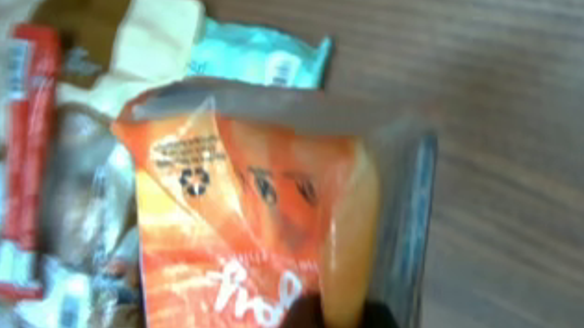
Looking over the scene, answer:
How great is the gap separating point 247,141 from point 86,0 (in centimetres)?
28.8

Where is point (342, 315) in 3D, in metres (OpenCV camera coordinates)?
(0.007, 0.022, 0.088)

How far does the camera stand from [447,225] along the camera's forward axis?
0.300 meters

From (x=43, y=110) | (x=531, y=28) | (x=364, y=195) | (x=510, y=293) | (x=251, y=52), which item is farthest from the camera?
(x=43, y=110)

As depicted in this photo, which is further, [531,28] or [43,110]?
[43,110]

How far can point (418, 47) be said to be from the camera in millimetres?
293

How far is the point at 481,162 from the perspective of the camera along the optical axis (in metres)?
0.289

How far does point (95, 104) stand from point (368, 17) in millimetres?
156

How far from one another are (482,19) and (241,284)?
218 mm

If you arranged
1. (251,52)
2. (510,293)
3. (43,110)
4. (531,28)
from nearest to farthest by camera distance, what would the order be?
(531,28) → (510,293) → (251,52) → (43,110)

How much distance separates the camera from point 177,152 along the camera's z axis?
106 mm

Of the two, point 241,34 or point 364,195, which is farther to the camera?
point 241,34

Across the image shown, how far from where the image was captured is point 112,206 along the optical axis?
0.352m

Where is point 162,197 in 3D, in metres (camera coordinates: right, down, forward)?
(-0.023, 0.006, 0.110)

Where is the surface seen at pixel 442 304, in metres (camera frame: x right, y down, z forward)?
(0.077, 0.071, 0.307)

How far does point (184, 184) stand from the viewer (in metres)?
0.108

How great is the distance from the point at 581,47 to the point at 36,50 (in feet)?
0.923

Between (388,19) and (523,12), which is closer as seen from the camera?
(523,12)

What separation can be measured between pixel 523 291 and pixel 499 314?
0.66 inches

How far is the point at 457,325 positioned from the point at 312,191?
24.0cm

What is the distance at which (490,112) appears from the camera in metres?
0.284

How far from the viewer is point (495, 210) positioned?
0.951 feet

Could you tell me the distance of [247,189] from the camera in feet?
0.335
